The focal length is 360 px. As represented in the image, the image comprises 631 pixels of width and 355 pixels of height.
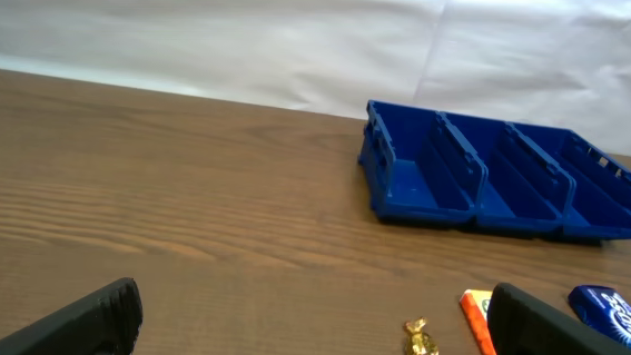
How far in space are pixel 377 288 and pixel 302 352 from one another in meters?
0.092

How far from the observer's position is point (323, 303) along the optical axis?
0.295 m

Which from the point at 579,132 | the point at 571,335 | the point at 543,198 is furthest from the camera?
the point at 579,132

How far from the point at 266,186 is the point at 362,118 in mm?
260

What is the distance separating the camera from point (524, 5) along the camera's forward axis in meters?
0.519

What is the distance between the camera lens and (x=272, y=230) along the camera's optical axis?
14.00 inches

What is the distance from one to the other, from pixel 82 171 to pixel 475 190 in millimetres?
415

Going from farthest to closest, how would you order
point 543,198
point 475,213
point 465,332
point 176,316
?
1. point 543,198
2. point 475,213
3. point 465,332
4. point 176,316

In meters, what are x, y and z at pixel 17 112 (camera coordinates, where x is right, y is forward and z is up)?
(-0.387, 0.453, 0.084)

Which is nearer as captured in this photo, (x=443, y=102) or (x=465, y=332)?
(x=465, y=332)

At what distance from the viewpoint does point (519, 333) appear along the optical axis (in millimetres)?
79

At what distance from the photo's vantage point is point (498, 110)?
2.013 ft

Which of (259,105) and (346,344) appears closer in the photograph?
(346,344)

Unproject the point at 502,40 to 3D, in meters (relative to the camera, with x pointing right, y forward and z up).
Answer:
(0.284, 0.546, 0.208)

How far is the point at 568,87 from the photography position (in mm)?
596

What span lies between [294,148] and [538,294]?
0.323 m

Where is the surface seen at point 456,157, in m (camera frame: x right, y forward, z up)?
(0.160, 0.411, 0.023)

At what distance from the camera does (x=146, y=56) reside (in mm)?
546

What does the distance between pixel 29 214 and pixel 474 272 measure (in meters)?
0.419

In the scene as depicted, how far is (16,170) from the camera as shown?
362 mm

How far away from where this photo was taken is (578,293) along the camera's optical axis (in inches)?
13.03

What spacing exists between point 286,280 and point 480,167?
0.738 feet
